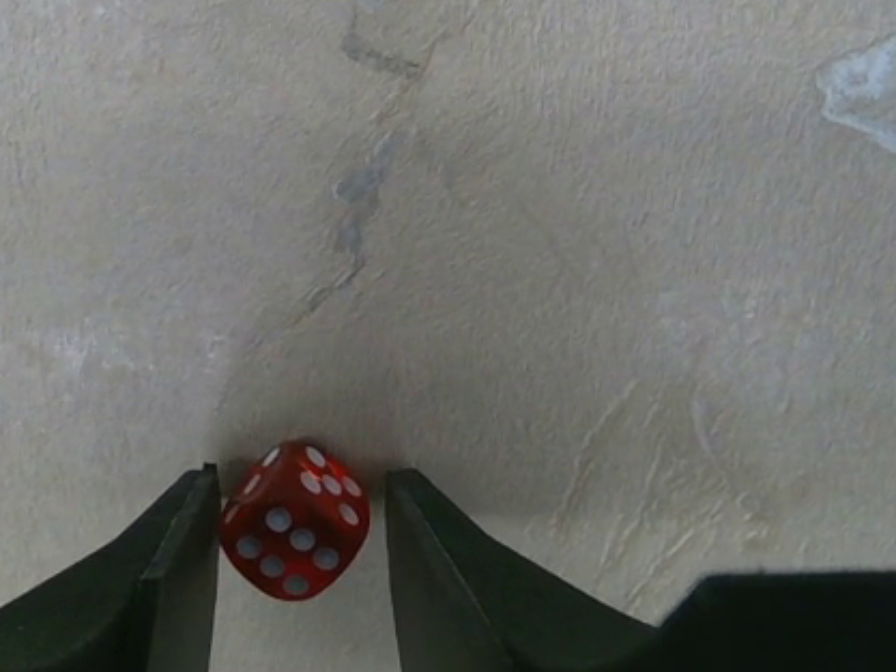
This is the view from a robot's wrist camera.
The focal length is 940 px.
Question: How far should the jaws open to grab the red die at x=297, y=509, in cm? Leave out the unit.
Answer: 2.0

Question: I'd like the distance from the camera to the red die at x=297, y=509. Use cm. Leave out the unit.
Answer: 14.3

